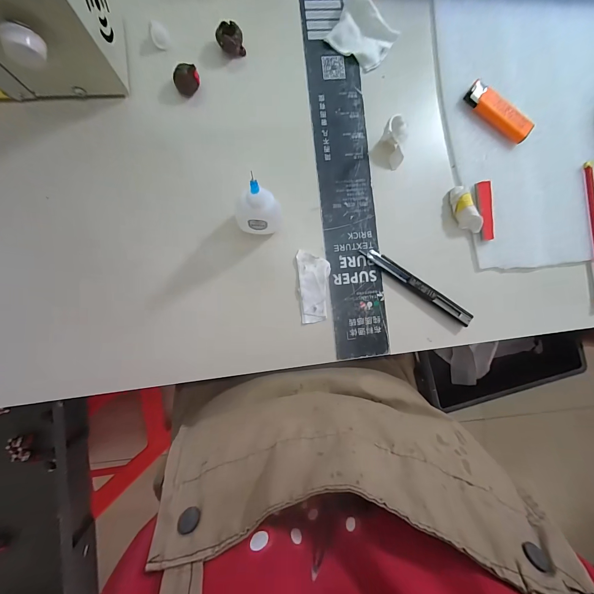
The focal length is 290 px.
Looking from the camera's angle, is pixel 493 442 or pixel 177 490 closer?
pixel 177 490

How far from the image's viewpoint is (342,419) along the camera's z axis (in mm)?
197

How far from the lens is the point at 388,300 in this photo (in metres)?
0.316

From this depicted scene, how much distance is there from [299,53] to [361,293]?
0.268 meters

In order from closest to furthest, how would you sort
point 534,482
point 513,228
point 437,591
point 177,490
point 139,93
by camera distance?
1. point 437,591
2. point 177,490
3. point 139,93
4. point 513,228
5. point 534,482

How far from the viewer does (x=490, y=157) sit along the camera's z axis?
32.4 cm

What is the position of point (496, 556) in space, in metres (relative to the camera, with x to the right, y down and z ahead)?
(0.102, 0.133, 0.147)

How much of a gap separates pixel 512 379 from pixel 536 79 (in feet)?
4.178

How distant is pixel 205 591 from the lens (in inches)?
5.72

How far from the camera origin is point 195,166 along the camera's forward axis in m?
0.299

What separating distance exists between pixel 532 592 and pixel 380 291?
0.764 feet

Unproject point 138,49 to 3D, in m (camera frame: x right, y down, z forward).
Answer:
(-0.161, -0.251, 0.291)

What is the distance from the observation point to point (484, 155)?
322 millimetres

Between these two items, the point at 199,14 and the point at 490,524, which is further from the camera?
the point at 199,14

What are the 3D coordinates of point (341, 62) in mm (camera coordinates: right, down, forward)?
(49, -255, 312)

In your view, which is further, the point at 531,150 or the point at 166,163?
the point at 531,150

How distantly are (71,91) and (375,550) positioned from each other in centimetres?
44.1

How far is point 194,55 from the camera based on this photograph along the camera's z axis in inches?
11.83

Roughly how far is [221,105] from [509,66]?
32.5 centimetres

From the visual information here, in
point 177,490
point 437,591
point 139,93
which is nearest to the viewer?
point 437,591

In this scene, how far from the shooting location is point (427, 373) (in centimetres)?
100.6

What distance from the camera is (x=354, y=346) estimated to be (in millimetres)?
312

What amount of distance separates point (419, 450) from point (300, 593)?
4.02 inches
